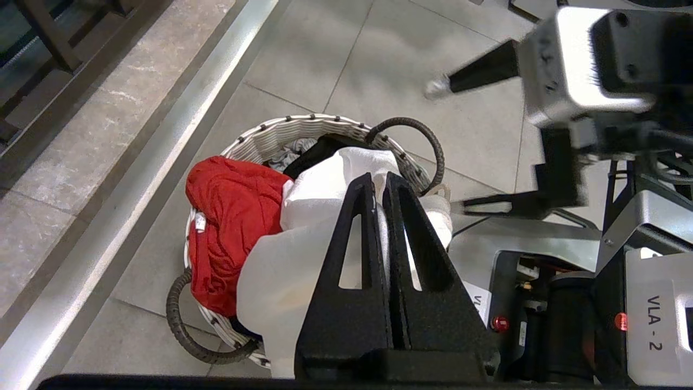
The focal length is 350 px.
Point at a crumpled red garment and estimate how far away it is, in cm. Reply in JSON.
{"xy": [229, 228], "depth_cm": 43.7}
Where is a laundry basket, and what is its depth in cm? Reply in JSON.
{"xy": [282, 132], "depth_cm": 56.8}
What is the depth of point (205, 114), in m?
0.81
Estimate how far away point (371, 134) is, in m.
0.57
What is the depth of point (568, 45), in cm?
13.5
